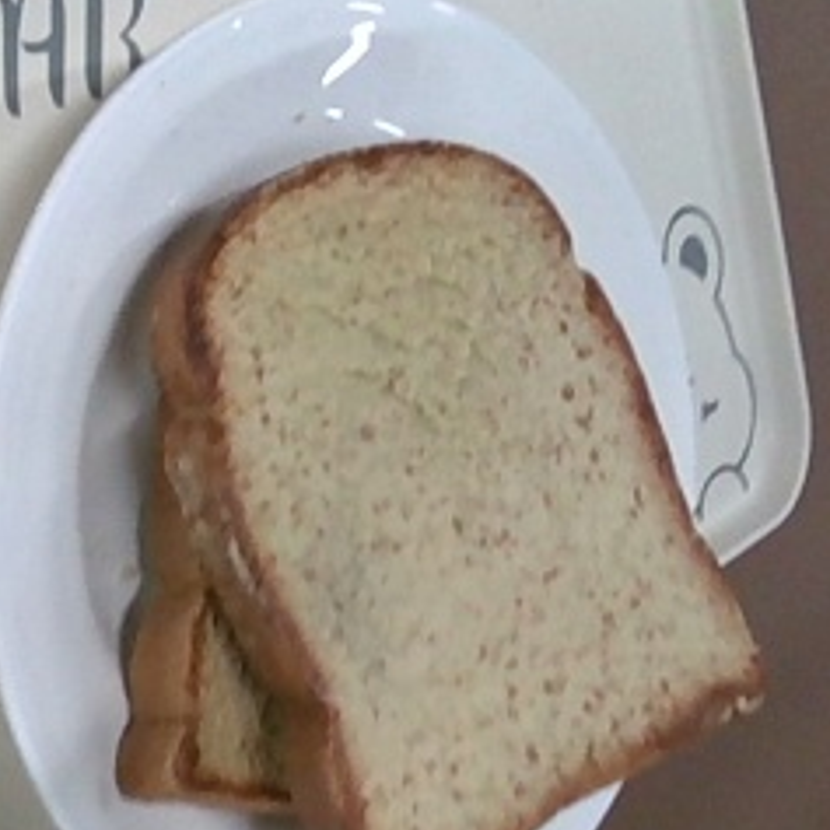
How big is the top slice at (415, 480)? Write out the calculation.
Physical size ≈ 13.6 cm
Endpoints: (289, 177), (553, 811)
Apparent size = √((553 − 289)² + (811 − 177)²) = 687 px
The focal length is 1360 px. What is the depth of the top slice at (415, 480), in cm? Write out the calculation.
Depth = focal length × physical size ÷ apparent size = 1360 × 13.6 ÷ 687 = 26.9 cm
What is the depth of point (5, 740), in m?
0.277
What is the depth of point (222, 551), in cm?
25.2
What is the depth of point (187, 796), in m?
0.266
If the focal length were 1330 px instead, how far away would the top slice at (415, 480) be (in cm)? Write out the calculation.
Depth = focal length × physical size ÷ apparent size = 1330 × 13.6 ÷ 687 = 26.3 cm
